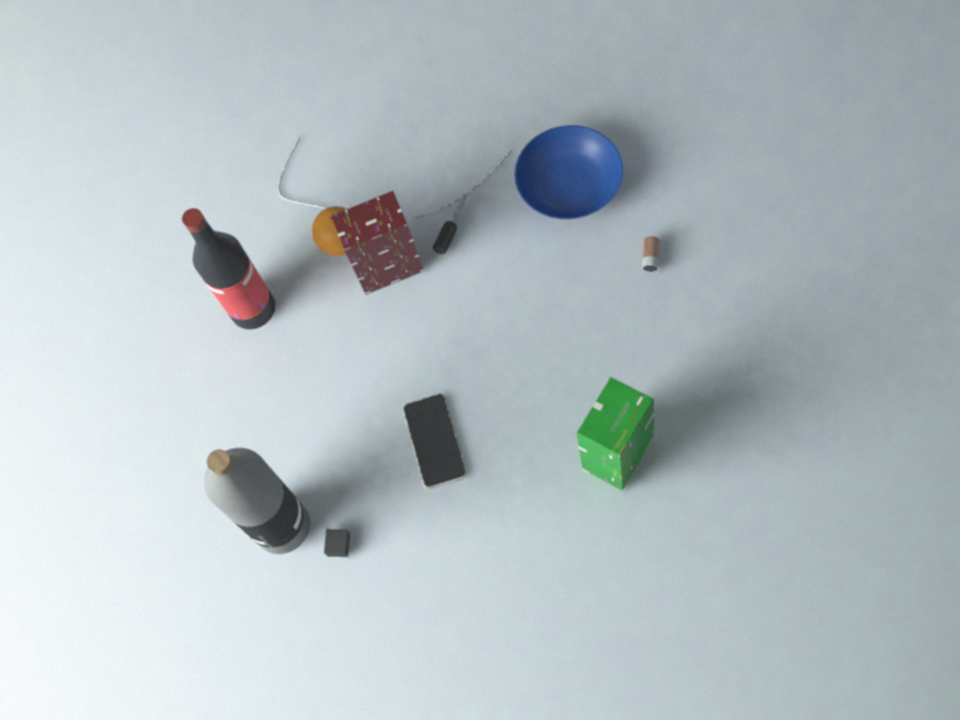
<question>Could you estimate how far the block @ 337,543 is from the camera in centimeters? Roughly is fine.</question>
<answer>190 cm</answer>
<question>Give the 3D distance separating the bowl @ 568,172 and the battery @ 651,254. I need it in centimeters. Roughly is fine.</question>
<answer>21 cm</answer>
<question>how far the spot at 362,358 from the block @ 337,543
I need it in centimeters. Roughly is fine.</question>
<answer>30 cm</answer>
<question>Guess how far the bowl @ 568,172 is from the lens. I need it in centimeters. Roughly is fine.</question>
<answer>211 cm</answer>
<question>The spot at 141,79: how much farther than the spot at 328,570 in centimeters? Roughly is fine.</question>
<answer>38 cm</answer>
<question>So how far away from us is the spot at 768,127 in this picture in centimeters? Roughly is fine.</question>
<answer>210 cm</answer>
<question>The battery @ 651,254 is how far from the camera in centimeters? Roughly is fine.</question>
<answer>201 cm</answer>
